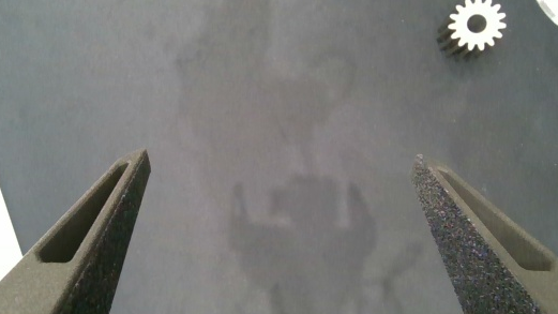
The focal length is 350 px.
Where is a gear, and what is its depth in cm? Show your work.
Pixel: (473, 25)
Edges: (453, 14), (493, 45)
Size in the image = √((493 − 453)² + (45 − 14)²) = 51 px
True size ≈ 3.9 cm
Distance = focal length × true size / size in the image = 350 × 3.9 / 51 = 26.8 cm
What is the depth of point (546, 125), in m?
0.287
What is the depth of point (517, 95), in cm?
28.9
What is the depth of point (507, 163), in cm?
29.2
